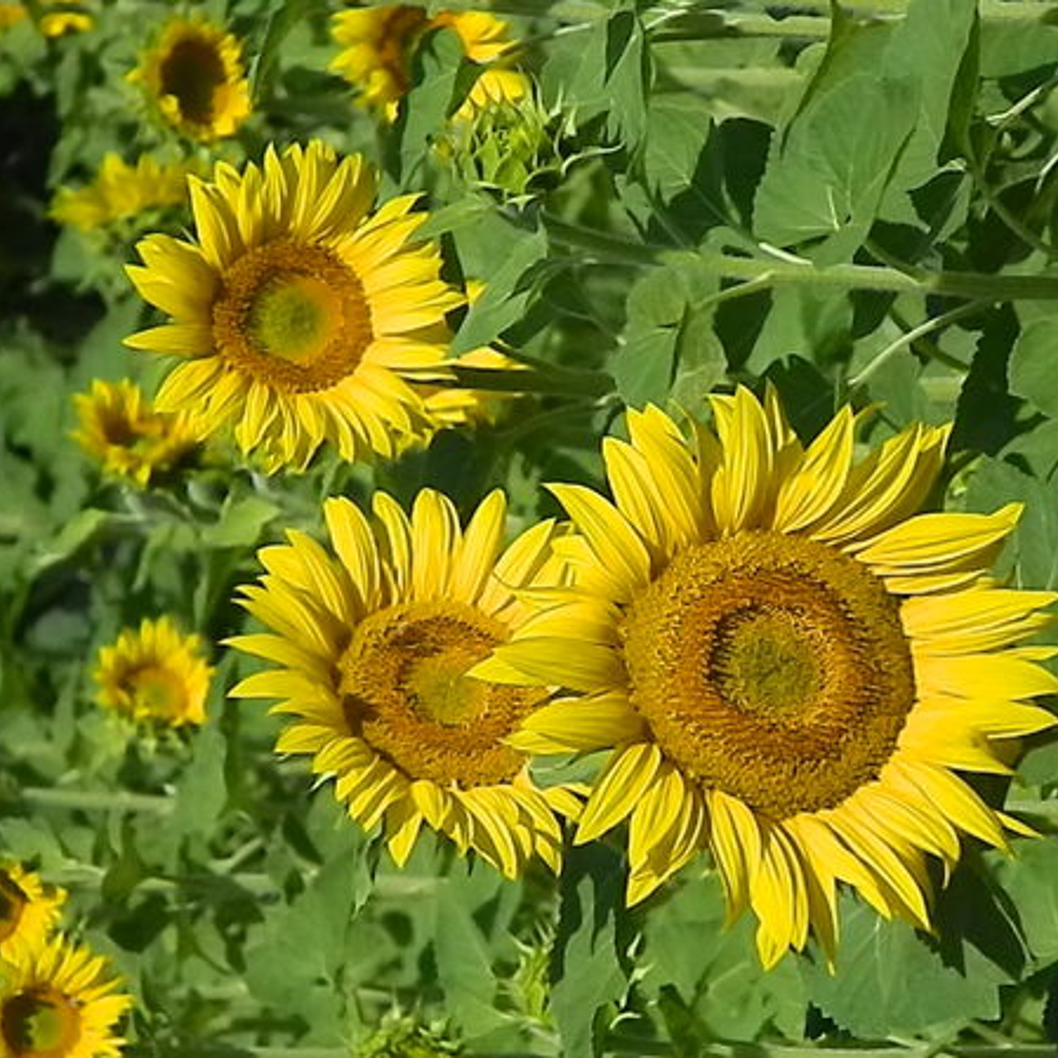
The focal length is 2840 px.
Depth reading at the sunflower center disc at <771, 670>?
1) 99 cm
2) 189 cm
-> 1
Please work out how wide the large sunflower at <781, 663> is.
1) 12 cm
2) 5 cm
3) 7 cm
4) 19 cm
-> 4
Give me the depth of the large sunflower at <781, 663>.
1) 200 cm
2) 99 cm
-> 2
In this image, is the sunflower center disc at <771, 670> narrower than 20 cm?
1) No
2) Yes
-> 2
